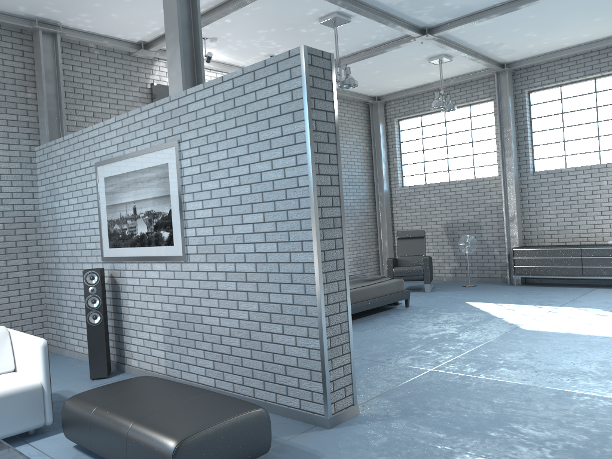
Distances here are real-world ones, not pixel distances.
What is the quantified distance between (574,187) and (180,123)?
7.39 meters

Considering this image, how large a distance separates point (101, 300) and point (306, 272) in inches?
98.2

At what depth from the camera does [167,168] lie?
14.9ft

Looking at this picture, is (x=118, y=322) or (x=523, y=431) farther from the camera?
(x=118, y=322)

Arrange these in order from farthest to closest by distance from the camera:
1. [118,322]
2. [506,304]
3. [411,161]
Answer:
[411,161], [506,304], [118,322]

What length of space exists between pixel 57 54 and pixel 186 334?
13.6ft

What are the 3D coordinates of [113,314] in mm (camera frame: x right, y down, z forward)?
(-1949, 861, 5358)

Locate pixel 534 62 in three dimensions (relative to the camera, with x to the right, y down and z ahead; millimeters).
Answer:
(3974, -2911, 9238)

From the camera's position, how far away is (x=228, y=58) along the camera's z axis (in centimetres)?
824

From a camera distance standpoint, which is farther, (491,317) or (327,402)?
(491,317)

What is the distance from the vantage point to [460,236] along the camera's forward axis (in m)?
10.6

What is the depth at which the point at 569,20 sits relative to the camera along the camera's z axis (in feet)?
24.8

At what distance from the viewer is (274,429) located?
3.50m

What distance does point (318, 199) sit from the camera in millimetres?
3479

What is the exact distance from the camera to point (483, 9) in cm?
694

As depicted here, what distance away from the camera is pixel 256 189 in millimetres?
3809

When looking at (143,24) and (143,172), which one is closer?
(143,172)

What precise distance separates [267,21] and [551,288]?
20.3 ft

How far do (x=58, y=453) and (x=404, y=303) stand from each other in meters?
5.84

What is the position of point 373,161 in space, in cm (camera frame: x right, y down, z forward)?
(147, -149, 1157)

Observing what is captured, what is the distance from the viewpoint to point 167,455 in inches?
102

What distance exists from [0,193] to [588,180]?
8806 mm

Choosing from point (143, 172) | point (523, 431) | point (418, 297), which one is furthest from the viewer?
point (418, 297)
